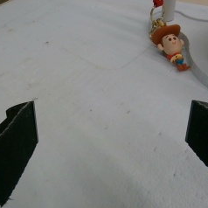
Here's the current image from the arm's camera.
Please determine whether the small cowboy figure keychain at x=170, y=44 is closer to the camera than the spot at x=27, y=39.
yes
How long would a straight line from the small cowboy figure keychain at x=170, y=44 to the spot at x=83, y=68 be?
0.124 m
From the camera's point of view, is the spot at x=169, y=35 more than 0.52 m away?
no
How far apart are the spot at x=62, y=146 and the spot at x=151, y=199 in real space, point to point?
0.099 m
What's the range from the camera to the spot at x=151, y=199?
0.159 m
